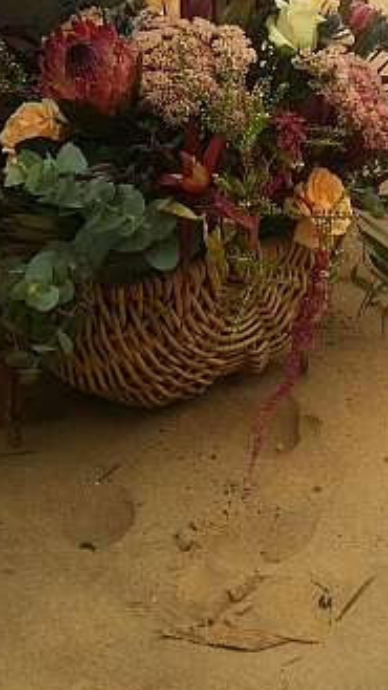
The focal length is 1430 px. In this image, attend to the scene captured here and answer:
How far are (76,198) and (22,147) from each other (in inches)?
7.6

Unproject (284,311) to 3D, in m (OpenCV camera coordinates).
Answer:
(0.15, -0.06, 2.41)

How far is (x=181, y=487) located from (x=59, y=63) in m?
0.70

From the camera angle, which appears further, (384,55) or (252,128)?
(384,55)

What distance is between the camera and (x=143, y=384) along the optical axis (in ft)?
7.77

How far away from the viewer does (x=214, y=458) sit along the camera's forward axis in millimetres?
2384

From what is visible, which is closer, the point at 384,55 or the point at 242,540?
the point at 242,540

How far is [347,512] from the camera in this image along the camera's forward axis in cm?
225

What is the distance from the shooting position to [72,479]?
236 cm

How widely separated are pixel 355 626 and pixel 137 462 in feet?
1.64

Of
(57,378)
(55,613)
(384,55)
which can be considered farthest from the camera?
(384,55)

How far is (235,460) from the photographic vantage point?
2377 millimetres

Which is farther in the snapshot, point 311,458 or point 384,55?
point 384,55

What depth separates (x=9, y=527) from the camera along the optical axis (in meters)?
2.27

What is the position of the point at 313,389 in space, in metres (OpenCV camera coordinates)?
(0.21, 0.08, 2.53)

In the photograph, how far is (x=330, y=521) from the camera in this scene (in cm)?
224

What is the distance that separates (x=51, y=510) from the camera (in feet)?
7.54

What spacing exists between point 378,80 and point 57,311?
2.14ft

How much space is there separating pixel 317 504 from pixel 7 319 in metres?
0.57

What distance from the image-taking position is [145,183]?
2233mm

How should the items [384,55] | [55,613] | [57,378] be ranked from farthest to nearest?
[384,55], [57,378], [55,613]

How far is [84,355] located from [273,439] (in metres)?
0.35

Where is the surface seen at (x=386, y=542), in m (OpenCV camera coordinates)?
(0.29, 0.30, 2.20)
